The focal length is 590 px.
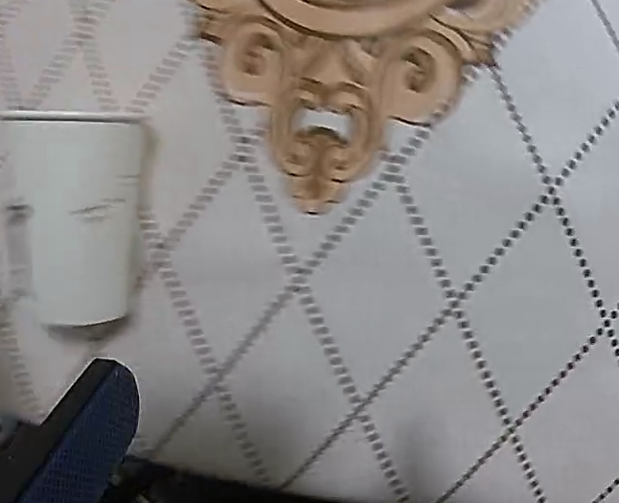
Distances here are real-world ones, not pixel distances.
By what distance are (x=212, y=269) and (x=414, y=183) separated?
4.03 inches

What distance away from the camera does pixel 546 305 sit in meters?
0.24

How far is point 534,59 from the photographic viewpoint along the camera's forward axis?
23.8 cm

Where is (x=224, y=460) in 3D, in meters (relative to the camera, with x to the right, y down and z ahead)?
(-0.044, 0.105, 0.284)

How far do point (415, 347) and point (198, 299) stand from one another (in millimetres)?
104

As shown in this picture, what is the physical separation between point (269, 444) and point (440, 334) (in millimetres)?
98

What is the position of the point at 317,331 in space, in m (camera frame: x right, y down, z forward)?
(0.003, 0.036, 0.269)

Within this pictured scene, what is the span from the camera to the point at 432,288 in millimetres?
256

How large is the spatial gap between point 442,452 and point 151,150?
200 millimetres

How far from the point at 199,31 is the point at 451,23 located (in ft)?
0.40

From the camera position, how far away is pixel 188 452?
28.8 cm

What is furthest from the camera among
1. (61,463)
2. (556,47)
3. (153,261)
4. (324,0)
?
(153,261)

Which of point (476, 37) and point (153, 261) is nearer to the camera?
point (476, 37)

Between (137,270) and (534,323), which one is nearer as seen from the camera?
(534,323)

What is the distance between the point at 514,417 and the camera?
0.822ft

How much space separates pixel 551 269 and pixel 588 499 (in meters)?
0.12

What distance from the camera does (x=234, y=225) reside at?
27.5cm

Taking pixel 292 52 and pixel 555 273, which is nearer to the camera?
pixel 555 273

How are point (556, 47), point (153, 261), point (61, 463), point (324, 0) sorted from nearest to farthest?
point (61, 463), point (556, 47), point (324, 0), point (153, 261)

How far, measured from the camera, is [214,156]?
0.28 meters

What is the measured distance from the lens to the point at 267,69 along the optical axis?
26.7 cm

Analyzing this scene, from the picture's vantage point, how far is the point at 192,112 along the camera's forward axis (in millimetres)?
277

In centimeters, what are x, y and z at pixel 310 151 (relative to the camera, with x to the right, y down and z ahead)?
(0.0, -4.5, 26.4)
